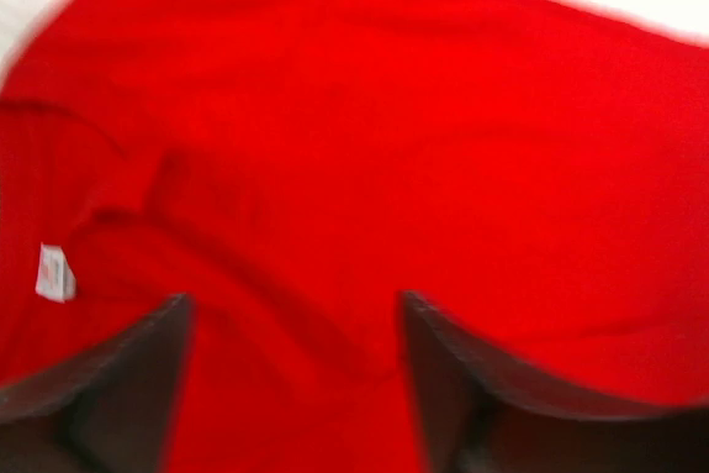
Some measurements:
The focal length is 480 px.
Input: distance from camera to the white tag near (56, 273) (metres)? Number only.
Output: 0.242
Input: Roughly how long would you say the white tag near (56, 273) is (metres)? Number only.
Output: 0.027
